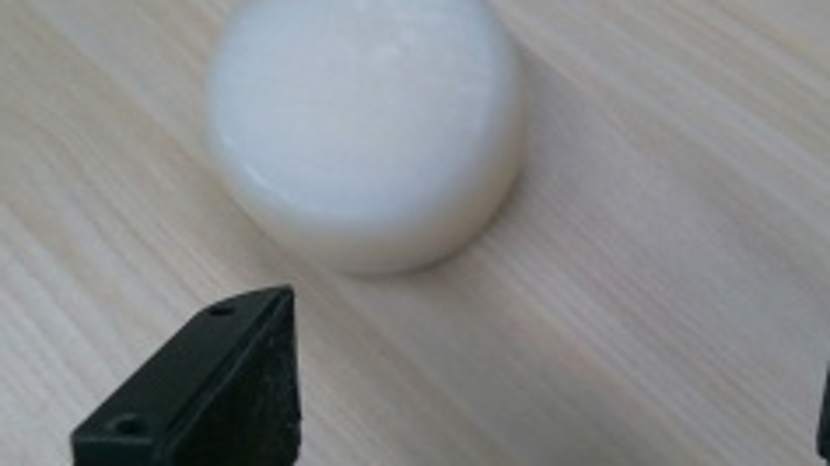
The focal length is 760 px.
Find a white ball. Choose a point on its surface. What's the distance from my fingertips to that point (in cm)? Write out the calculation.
Where the fingertips would meet: at (545, 320), depth ≈ 11.2 cm
White ball: at (365, 75), depth ≈ 14.9 cm
Ahead = object depth - fingertip depth = 14.9 - 11.2 = 3.7 cm
Right of the fingertips ≈ -3.2 cm
Down from the fingertips ≈ -4.6 cm
Straight-line distance = √(ahead² + right² + down²) = √(3.7² + (-3.2)² + (-4.6)²) = 6.7 cm
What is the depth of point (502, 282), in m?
0.173
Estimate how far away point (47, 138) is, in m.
0.186
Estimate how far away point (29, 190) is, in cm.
18.3
